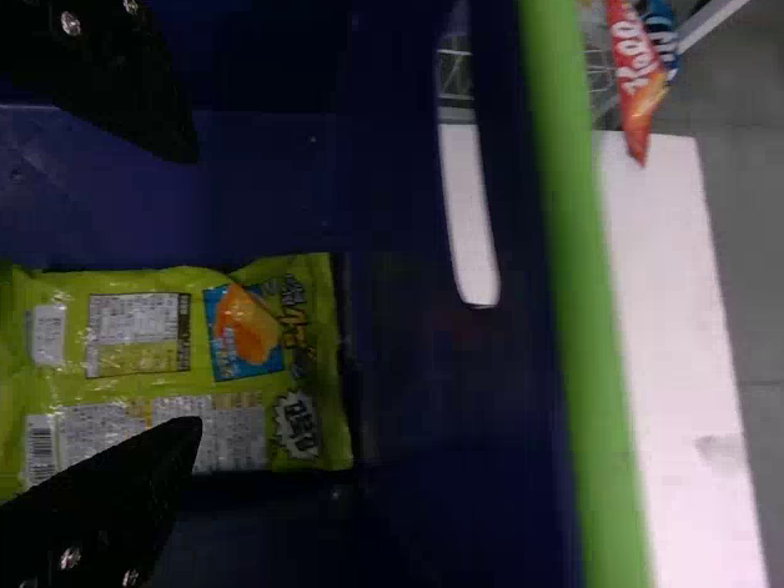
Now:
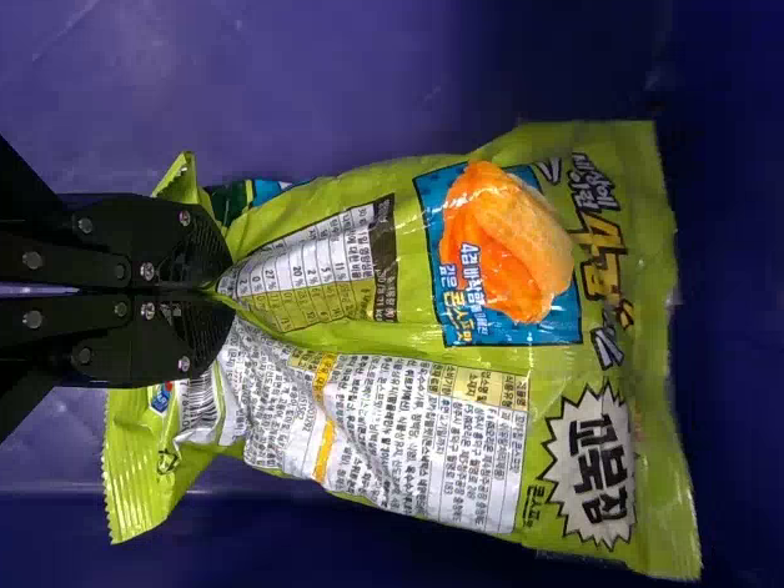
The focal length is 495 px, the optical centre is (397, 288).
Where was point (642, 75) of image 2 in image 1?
[326, 219]
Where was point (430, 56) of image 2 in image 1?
[200, 214]
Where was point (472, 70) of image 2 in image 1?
[226, 220]
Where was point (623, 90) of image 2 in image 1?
[316, 228]
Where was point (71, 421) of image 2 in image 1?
out of view
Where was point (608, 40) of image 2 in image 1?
[306, 200]
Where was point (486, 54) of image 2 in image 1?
[234, 211]
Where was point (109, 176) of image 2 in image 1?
out of view
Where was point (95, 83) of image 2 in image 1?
out of view
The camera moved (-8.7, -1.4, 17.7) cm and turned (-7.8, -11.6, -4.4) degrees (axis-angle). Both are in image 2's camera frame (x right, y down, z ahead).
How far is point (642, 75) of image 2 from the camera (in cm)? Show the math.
Same point in image 1: (326, 219)
Lens distortion: small
With the camera's turn undone = (326, 219) rotated by (7.8, 11.6, 4.4) degrees = (434, 148)
Disparity in x = 434 - 642 = -208 px
Pixels from centre = 434 - 397 = 37 px
Depth = (focal length * move right - pixels from centre * move ahead) / disparity = (495 * (-8.7) - 37 * 17.7) / (-208) = (-4306.5 - 654.9) / (-208) = -4961.4 / (-208) = 23.9 cm
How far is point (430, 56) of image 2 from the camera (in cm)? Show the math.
Same point in image 1: (200, 214)
Lens distortion: small
With the camera's turn undone = (200, 214) rotated by (7.8, 11.6, 4.4) degrees = (313, 138)
Disparity in x = 313 - 430 = -117 px
Pixels from centre = 313 - 397 = -84 px
Depth = (focal length * move right - pixels from centre * move ahead) / disparity = (495 * (-8.7) - (-84) * 17.7) / (-117) = (-4306.5 - (-1486.8)) / (-117) = -2819.7 / (-117) = 24.1 cm
